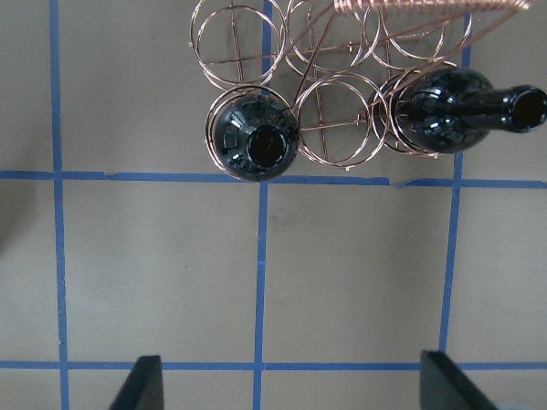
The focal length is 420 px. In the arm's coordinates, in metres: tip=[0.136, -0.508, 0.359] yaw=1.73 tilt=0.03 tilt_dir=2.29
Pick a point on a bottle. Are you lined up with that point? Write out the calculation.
Bottle: at (447, 110)
Where the gripper would land: (260, 232)
Error right in the image ≈ 0.144 m
Error up in the image ≈ 0.118 m
Image right, in the arm's axes = (cos(yaw), sin(yaw)) = (cos(1.73), sin(1.73)) = (-0.159, 0.987)
Image up, in the arm's axes = (-sin(yaw), cos(yaw)) = (-0.987, -0.159)
Move = error right × image right + error up × image up = 0.144 × (-0.159, 0.987) + 0.118 × (-0.987, -0.159) = (-0.139, 0.123) m
New position = tip + move = (0.136, -0.508) + (-0.139, 0.123) = (-0.003, -0.385) m
Distance to move = √((-0.139)² + 0.123²) = 0.186 m
Lined up (within 0.02 m)? 0.186 ≥ 0.02, so no
